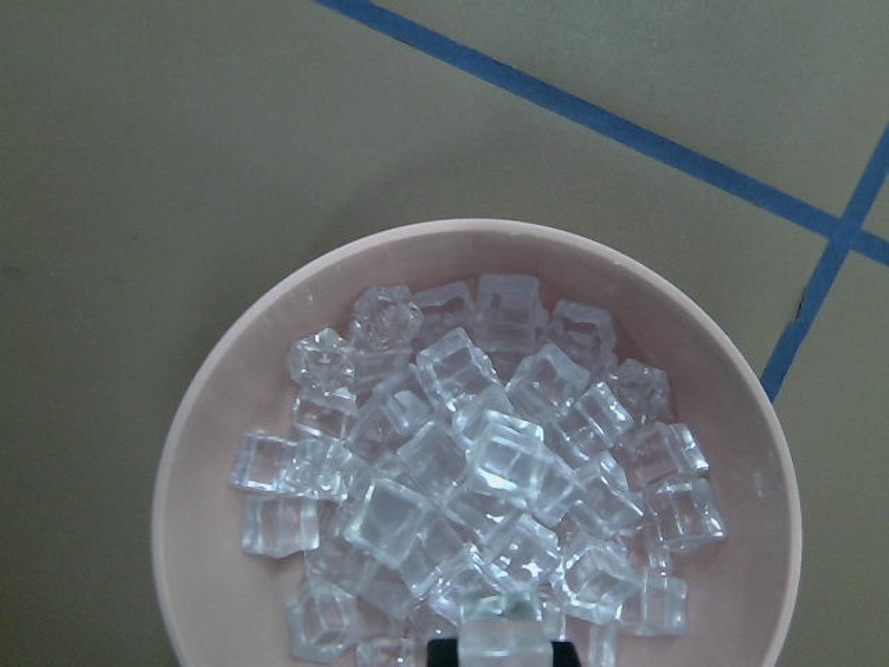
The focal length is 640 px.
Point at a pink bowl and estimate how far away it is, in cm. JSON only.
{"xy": [224, 596], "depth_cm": 23.0}
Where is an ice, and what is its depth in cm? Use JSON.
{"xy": [547, 381], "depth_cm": 23.6}
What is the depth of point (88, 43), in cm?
28.8
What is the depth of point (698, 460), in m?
0.24
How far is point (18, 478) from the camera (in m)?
0.30
